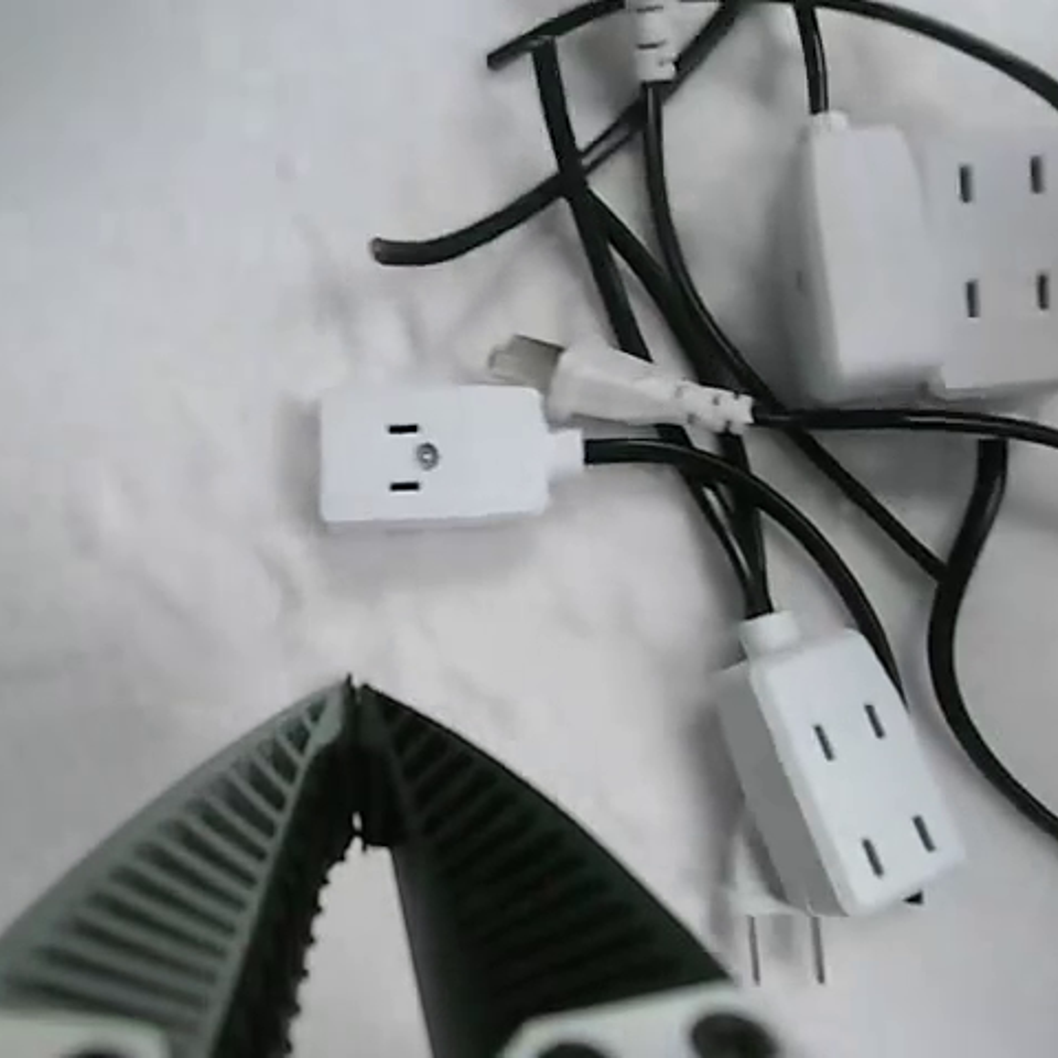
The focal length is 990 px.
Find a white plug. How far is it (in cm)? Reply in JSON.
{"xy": [845, 803], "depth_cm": 17.9}
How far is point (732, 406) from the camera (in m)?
0.200
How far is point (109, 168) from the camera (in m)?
0.254
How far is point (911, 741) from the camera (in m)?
0.184
